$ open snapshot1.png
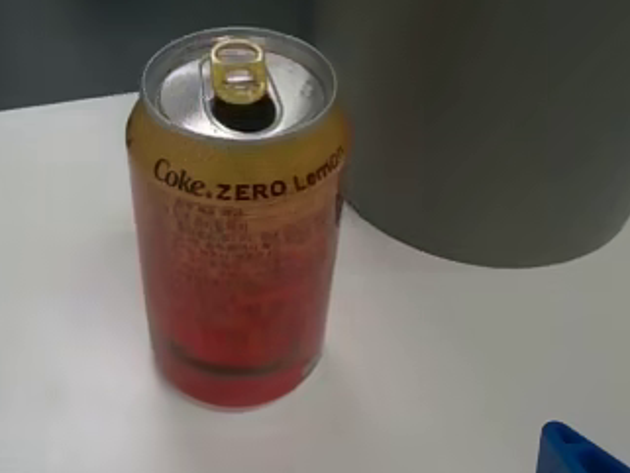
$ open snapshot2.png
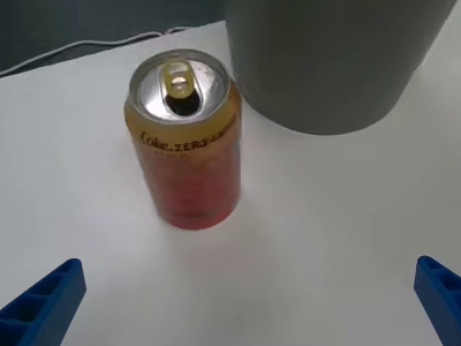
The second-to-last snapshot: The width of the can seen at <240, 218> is 6.0 cm.
